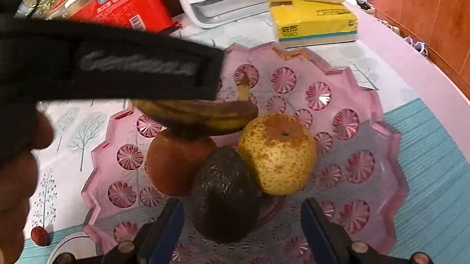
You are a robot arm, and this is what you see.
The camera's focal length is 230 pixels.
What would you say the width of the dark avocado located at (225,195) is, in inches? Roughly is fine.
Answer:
Around 2 inches, I'd say.
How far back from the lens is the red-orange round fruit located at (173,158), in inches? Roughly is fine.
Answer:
Roughly 7 inches from the viewpoint.
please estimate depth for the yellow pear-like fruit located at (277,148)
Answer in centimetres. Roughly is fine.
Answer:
It's about 16 centimetres away.
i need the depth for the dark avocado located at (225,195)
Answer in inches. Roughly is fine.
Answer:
6 inches, roughly.
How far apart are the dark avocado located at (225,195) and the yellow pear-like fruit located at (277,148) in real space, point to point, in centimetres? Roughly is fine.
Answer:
5 centimetres or so.
